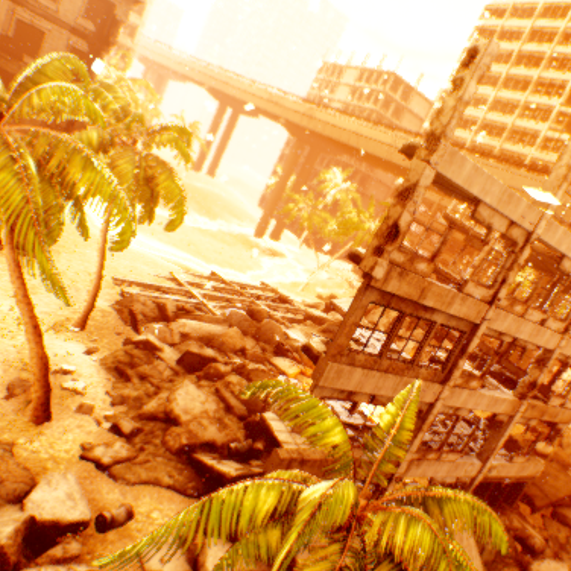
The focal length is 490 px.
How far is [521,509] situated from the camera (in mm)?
22673

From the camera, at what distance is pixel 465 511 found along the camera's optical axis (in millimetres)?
7416

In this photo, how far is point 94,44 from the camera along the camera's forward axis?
3103cm

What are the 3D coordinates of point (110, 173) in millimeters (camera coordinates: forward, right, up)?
(15684, -5030, 3274)

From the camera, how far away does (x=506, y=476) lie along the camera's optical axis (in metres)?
19.6

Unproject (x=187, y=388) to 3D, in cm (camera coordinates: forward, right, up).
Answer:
(1962, -363, -403)

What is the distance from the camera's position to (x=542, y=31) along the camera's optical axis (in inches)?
2202

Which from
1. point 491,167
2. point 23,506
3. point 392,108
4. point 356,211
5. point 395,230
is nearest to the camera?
point 395,230

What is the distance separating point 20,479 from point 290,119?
6178 centimetres

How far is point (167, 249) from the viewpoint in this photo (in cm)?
5390

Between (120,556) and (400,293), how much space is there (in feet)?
27.7

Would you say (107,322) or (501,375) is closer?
(501,375)

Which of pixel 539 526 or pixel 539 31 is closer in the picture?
pixel 539 526

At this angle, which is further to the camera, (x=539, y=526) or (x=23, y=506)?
(x=539, y=526)

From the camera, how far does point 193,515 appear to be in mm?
7681

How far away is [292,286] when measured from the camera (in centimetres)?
6129

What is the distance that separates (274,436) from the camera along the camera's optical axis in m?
14.3

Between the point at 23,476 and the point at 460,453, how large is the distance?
14068 mm

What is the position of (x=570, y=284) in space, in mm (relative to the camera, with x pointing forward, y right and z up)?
(23483, 15002, 43)

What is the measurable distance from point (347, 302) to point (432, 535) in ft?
116

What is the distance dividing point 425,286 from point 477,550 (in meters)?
11.5

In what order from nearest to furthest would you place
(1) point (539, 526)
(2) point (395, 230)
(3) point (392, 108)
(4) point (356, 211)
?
(2) point (395, 230)
(1) point (539, 526)
(4) point (356, 211)
(3) point (392, 108)

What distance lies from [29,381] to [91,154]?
8.54m
